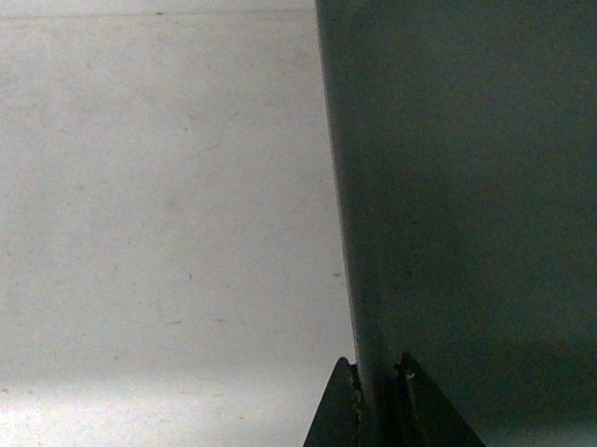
Judge whether the point at <384, 145> lies more than 29 centimetres away from the camera.
(A) Yes (B) No
Answer:
B
Estimate the true distance between the point at <140, 356> and the point at <274, 68>.
(A) 8.9 centimetres (B) 4.7 centimetres (C) 16.8 centimetres (D) 2.5 centimetres
Answer:
C
The point at <274, 68> and the point at <392, 117>: which one is nearer to the camera?
(A) the point at <392, 117> (B) the point at <274, 68>
Answer:
A
The point at <64, 71> or the point at <525, 77>: which one is nearer the camera?
(A) the point at <64, 71> (B) the point at <525, 77>
Answer:
B
What distance is the point at <406, 132> from the camera at?
(A) 14.0 centimetres (B) 8.4 centimetres
Answer:
A
Looking at this photo, what's the depth of the point at <140, 356>?
(A) 29.3 centimetres (B) 47.2 centimetres (C) 18.2 centimetres (D) 75.8 centimetres
Answer:
C
how far apart the point at <406, 132> and the point at <525, 77>
(A) 4.0 centimetres (B) 6.0 centimetres
Answer:
A
